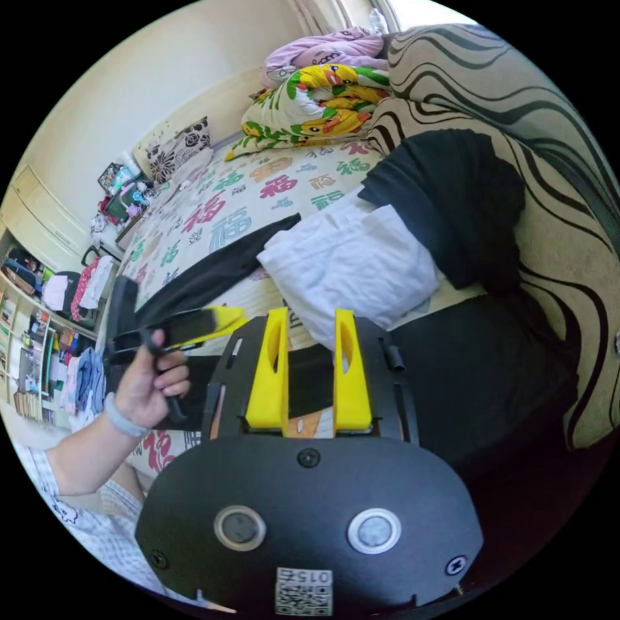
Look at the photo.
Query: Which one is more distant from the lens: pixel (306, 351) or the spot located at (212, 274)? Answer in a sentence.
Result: The spot located at (212, 274) lies farther out.
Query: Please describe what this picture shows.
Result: A person holding a gripper device with yellow fingers works over a bed with black and white clothes on it, with bedding piled at the far end and shelves of belongings on the left.
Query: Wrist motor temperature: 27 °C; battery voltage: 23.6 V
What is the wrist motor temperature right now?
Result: 27 °C
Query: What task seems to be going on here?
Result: Folding or sorting clothes
